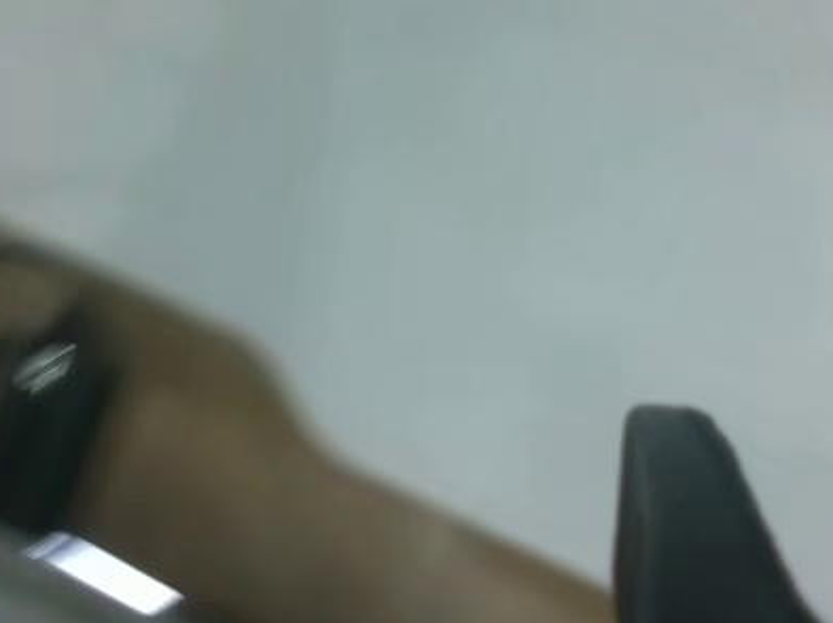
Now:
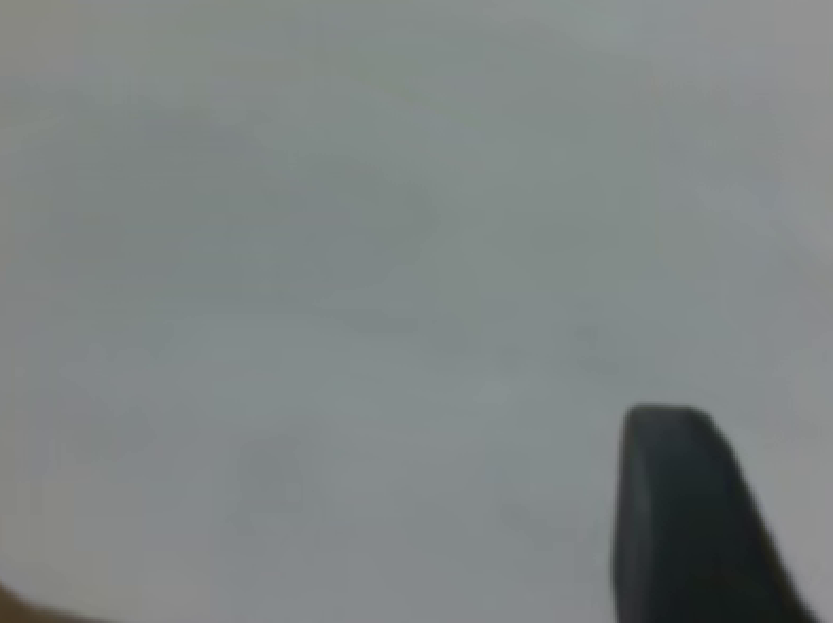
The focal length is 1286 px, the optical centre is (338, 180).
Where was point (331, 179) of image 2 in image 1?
[669, 85]
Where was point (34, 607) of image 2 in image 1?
[338, 479]
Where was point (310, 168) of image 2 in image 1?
[648, 71]
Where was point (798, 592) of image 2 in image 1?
on the gripper
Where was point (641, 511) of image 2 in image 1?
on the gripper
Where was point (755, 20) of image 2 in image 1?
out of view
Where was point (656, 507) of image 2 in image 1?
on the gripper
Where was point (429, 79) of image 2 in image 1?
out of view
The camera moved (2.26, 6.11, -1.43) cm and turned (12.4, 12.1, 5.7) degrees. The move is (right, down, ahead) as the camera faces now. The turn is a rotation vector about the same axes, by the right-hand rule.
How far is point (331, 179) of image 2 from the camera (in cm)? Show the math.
Same point in image 1: (669, 85)
Lens distortion: small
With the camera's turn undone = (669, 85) rotated by (-12.4, -12.1, -5.7) degrees = (394, 346)
Disparity in y = 346 - 179 = 167 px
Pixels from centre = 346 - 180 = 166 px
Depth = (focal length × move down - pixels from centre × move ahead) / disparity = (1286 × 6.11 - 166 × (-1.43)) / 167 = (7857.46 - (-237.38)) / 167 = 8094.84 / 167 = 48.5 cm
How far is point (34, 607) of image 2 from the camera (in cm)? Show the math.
Same point in image 1: (338, 479)
Lens distortion: small
With the camera's turn undone = (338, 479) rotated by (-12.4, -12.1, -5.7) degrees = (99, 816)
Disparity in y = 816 - 607 = 209 px
Pixels from centre = 816 - 180 = 636 px
Depth = (focal length × move down - pixels from centre × move ahead) / disparity = (1286 × 6.11 - 636 × (-1.43)) / 209 = (7857.46 - (-909.48)) / 209 = 8766.94 / 209 = 41.9 cm
